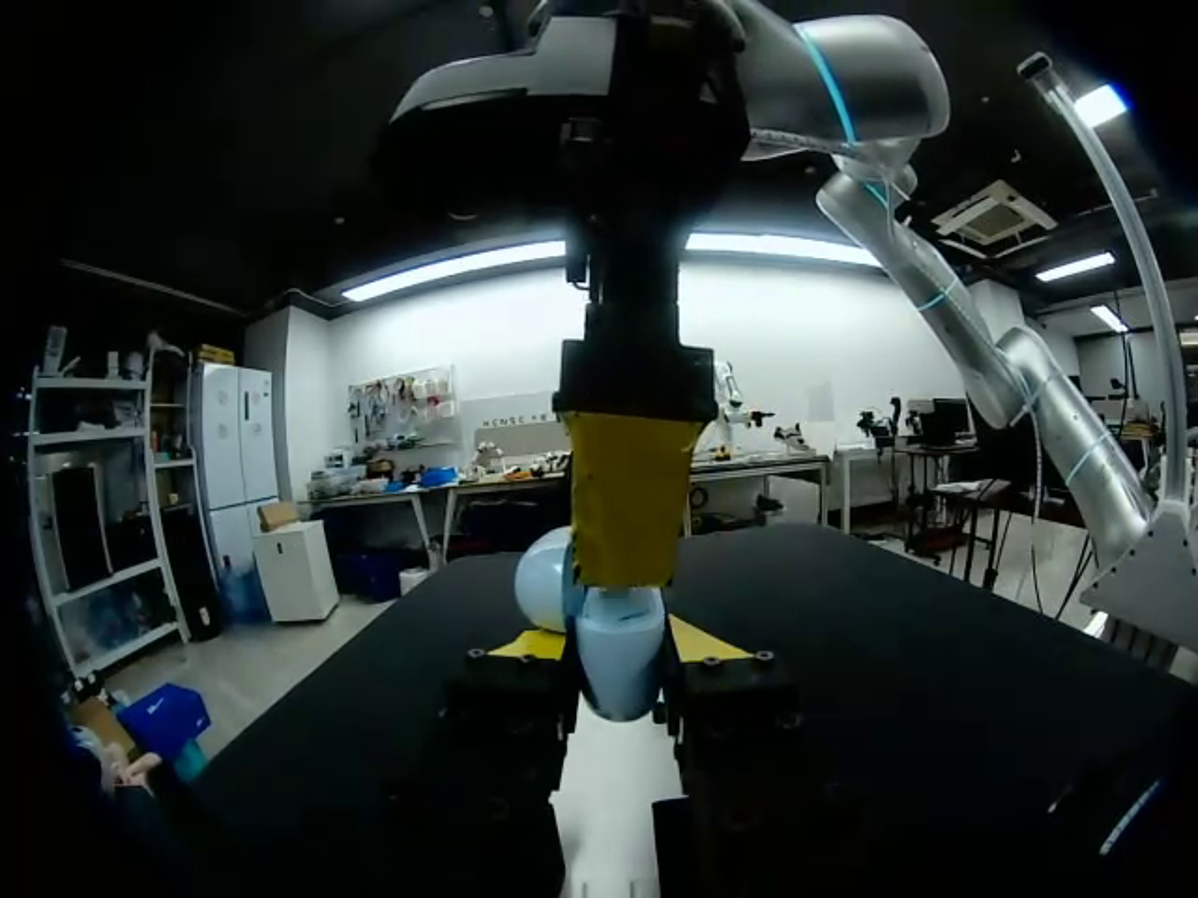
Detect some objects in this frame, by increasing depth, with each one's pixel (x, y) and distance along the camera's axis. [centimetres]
- black monitor: [948, 421]; 213.6 cm
- blue plastic bin: [373, 575]; 226.0 cm
- tool pegboard: [414, 408]; 302.2 cm

